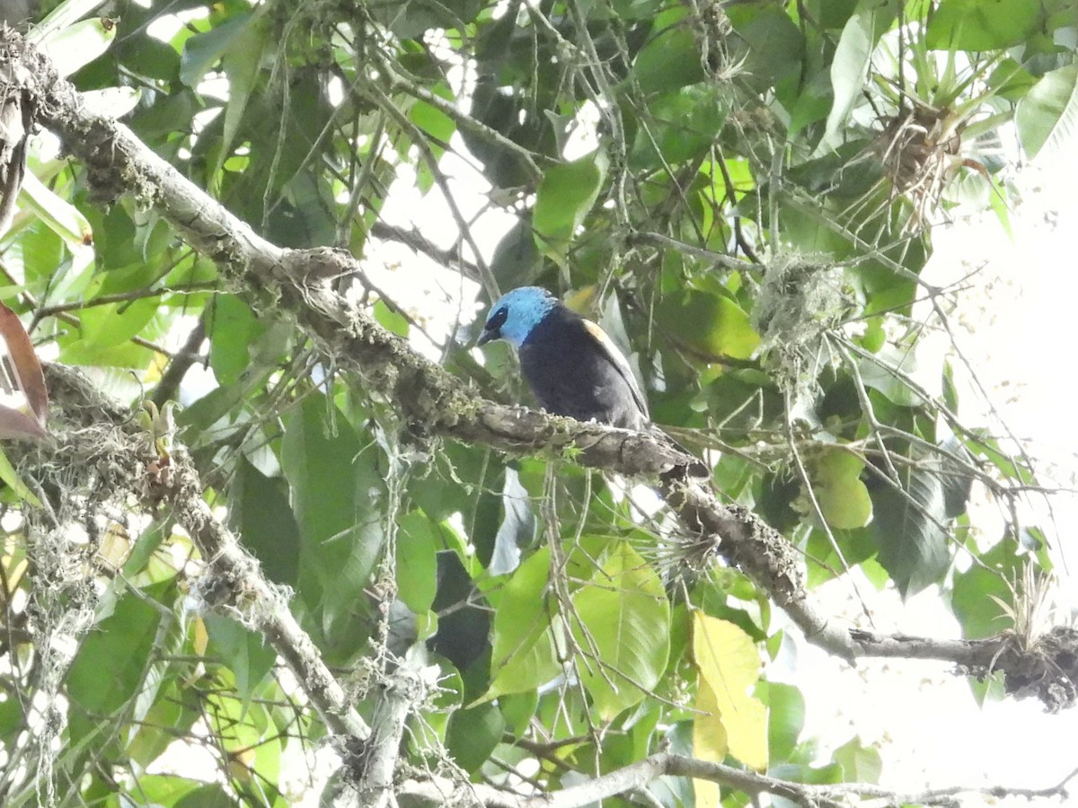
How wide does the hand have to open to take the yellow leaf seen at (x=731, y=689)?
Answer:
32 millimeters
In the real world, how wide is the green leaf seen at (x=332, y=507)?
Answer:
41 millimeters
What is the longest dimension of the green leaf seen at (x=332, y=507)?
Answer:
106 millimeters
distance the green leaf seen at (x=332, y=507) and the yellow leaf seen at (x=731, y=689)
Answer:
214 millimeters
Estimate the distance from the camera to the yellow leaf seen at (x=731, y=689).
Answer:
761 millimeters
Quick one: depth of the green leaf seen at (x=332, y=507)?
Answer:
713 millimeters
